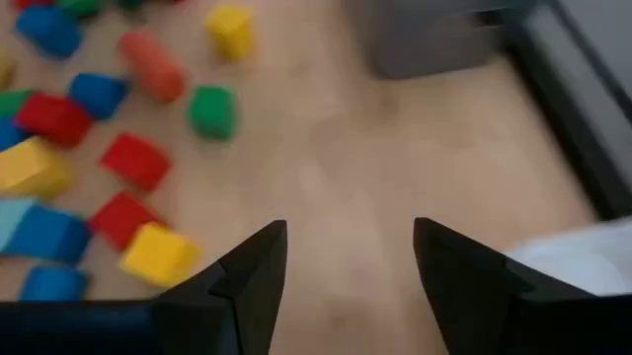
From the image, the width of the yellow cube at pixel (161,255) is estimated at 4 cm.
